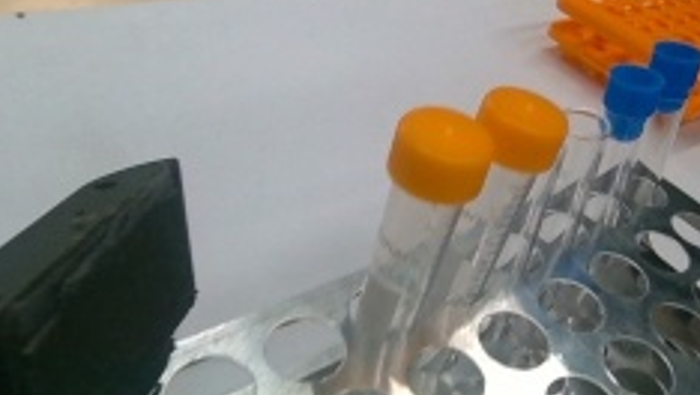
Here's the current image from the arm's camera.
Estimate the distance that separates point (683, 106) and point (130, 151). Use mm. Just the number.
242

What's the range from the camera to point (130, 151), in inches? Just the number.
12.5

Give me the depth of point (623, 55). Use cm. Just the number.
42.2

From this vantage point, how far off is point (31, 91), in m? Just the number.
0.342

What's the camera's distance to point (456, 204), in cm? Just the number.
13.4

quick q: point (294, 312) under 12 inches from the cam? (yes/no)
Yes

